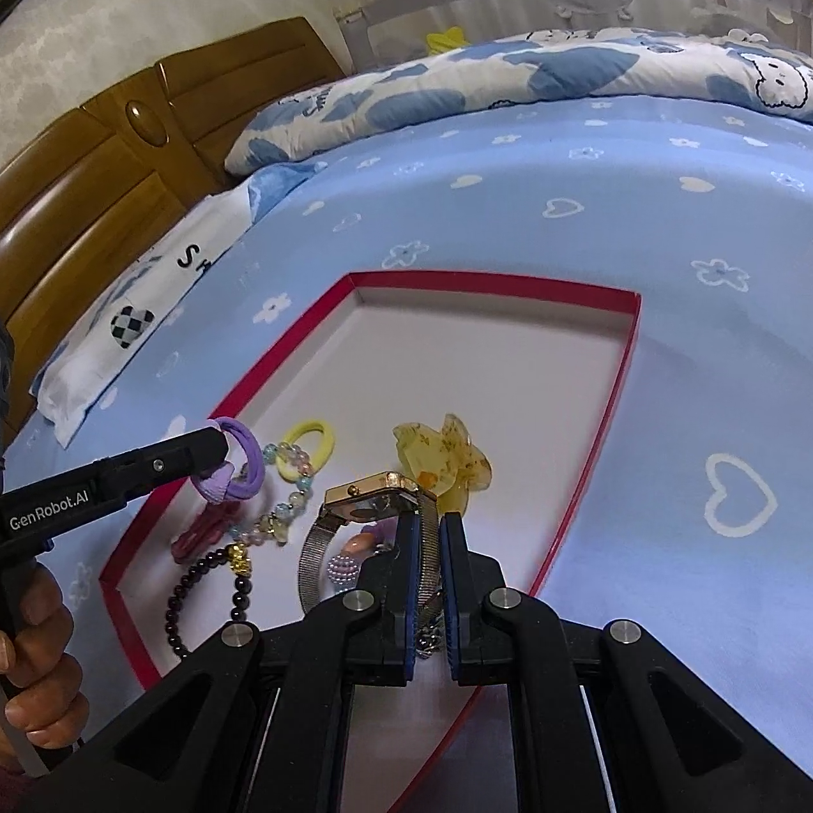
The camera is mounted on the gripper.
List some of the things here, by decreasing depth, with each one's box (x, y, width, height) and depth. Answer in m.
yellow hair tie: [276, 419, 59, 64]; 0.204 m
red and white box: [100, 271, 541, 542]; 0.194 m
black bead bracelet: [165, 543, 87, 117]; 0.176 m
yellow flower hair clip: [393, 413, 99, 101]; 0.152 m

